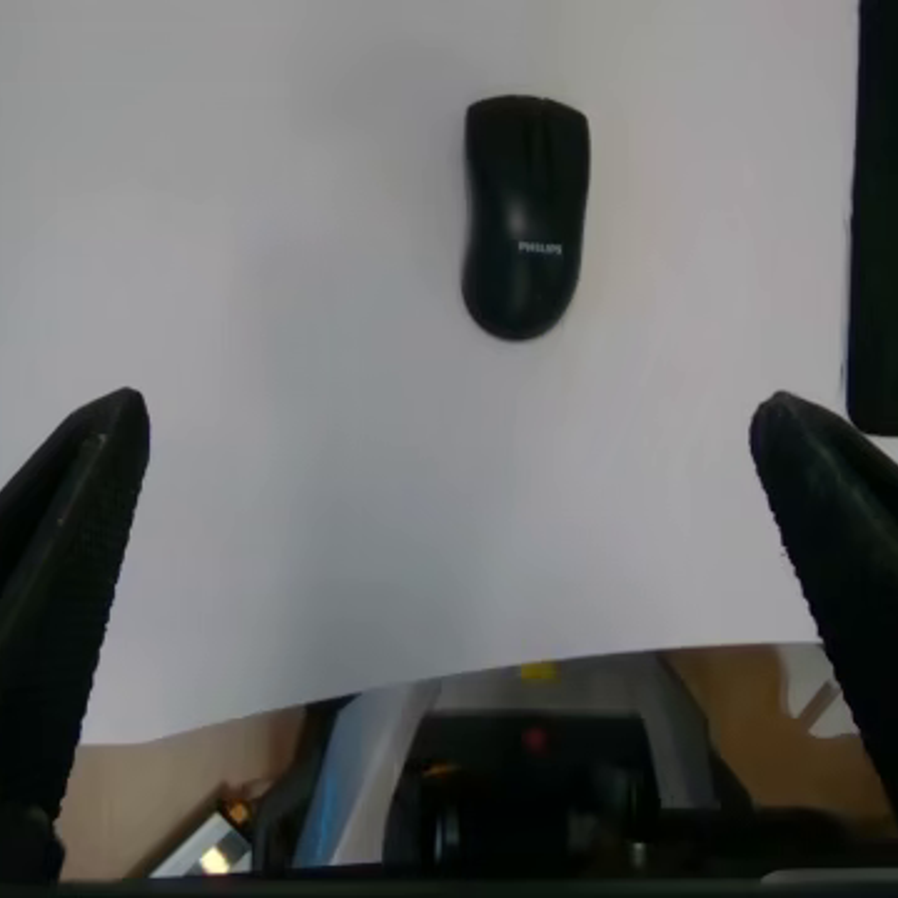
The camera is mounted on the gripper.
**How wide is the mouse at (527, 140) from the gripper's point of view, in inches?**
2.0 in

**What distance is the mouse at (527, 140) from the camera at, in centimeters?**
35.8 cm

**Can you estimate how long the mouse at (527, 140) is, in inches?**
4.2 in

